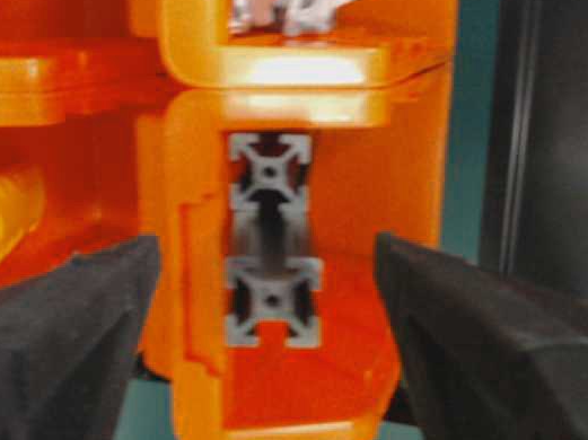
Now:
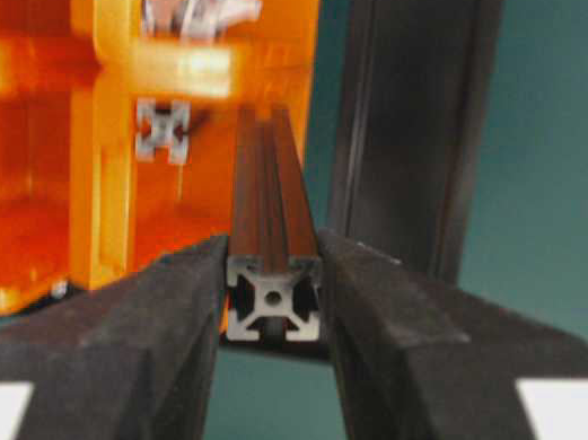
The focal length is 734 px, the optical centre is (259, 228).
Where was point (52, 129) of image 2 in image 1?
[123, 150]
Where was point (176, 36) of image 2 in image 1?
[278, 34]
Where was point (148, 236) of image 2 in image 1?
hidden
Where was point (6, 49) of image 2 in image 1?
[47, 62]
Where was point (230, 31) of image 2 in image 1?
[343, 21]
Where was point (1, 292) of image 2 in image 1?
hidden
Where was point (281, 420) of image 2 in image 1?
out of view
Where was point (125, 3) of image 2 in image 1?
out of view
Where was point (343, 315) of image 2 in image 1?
on the gripper
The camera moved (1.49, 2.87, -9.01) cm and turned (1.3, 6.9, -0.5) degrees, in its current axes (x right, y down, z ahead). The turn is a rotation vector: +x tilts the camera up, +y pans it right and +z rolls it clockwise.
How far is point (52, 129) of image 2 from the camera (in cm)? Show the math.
Match in image 1: (123, 150)
Lens distortion: small
Corrected for the turn = (123, 150) rotated by (-1.3, -6.9, 0.5) degrees = (30, 163)
Shift in y = 163 - 129 = 34 px
Pixels from centre = 163 - 228 = -65 px
Depth = (focal length * move down - pixels from centre * move ahead) / shift = (734 * 2.87 - (-65) * (-9.01)) / 34 = (2106.58 - 585.65) / 34 = 1520.93 / 34 = 44.7 cm
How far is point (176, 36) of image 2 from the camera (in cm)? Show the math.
Match in image 1: (278, 34)
Lens distortion: small
Corrected for the turn = (278, 34) rotated by (-1.3, -6.9, 0.5) degrees = (191, 51)
Shift in x = 191 - 176 = 15 px
Pixels from centre = 191 - 259 = -68 px
Depth = (focal length * move right - pixels from centre * move ahead) / shift = (734 * 1.49 - (-68) * (-9.01)) / 15 = (1093.66 - 612.68) / 15 = 480.98 / 15 = 32.1 cm
